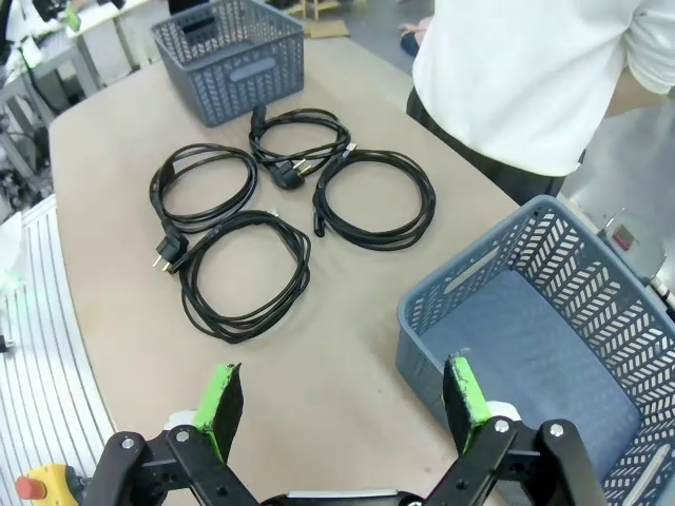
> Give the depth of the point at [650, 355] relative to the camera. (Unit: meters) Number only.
0.302
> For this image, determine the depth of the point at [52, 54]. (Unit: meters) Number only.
1.114
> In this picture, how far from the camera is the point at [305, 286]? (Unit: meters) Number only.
0.416
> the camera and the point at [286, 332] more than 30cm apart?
Yes.
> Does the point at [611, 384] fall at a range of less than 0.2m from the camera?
No.
